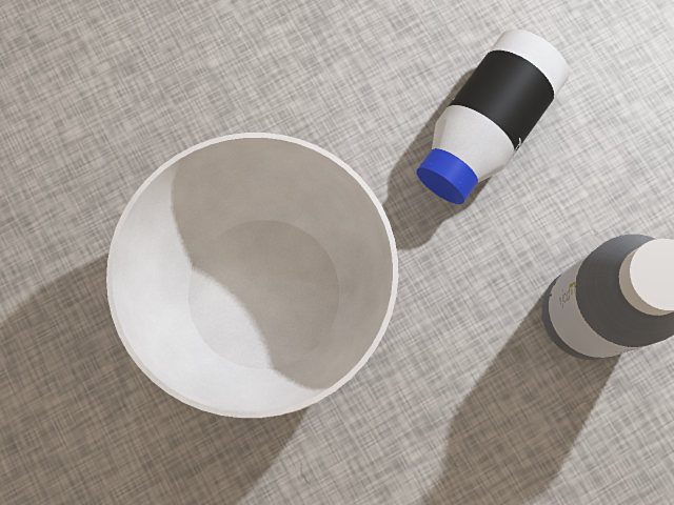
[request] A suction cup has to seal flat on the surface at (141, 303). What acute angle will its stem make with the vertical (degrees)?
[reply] approx. 68 degrees
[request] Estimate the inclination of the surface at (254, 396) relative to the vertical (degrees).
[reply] approx. 31 degrees
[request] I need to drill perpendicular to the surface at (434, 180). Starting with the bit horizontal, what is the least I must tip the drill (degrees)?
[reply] approx. 0 degrees
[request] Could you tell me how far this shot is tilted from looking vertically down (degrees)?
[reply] approx. 13 degrees
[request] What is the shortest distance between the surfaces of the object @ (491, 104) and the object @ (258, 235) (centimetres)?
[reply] approx. 4.1cm
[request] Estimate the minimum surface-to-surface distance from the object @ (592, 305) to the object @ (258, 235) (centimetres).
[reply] approx. 8.2cm
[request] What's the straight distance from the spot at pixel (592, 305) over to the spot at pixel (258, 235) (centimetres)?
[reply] approx. 17.5cm
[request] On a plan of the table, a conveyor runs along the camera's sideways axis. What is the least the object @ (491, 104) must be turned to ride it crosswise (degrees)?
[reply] approx. 35 degrees
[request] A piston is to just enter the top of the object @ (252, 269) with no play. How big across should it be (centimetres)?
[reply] approx. 12.7cm
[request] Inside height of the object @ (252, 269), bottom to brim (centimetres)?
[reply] approx. 6.0cm
